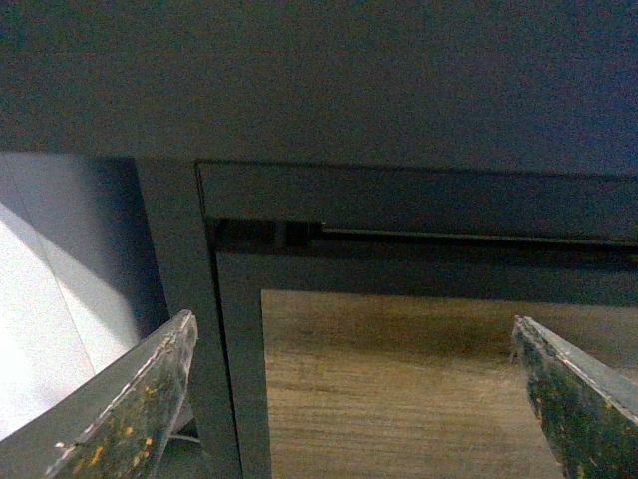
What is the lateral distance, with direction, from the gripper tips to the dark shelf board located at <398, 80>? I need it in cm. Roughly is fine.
I'd say 2 cm to the right.
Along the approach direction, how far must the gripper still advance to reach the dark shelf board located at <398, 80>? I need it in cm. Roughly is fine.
9 cm more.
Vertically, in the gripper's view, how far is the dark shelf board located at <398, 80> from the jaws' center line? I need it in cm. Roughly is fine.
Target offset 5 cm up.
